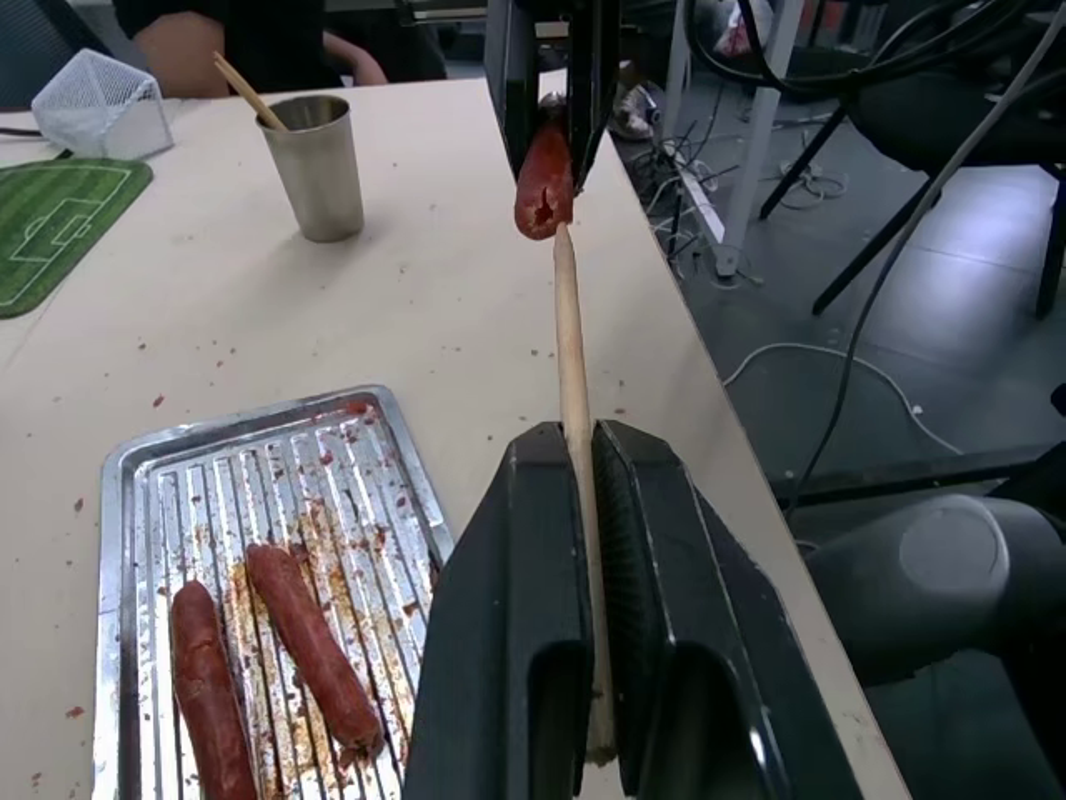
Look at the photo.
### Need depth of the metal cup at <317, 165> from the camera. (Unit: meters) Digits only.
0.447

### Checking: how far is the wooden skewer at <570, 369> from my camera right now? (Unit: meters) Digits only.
0.107

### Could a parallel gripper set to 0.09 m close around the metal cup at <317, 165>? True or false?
true

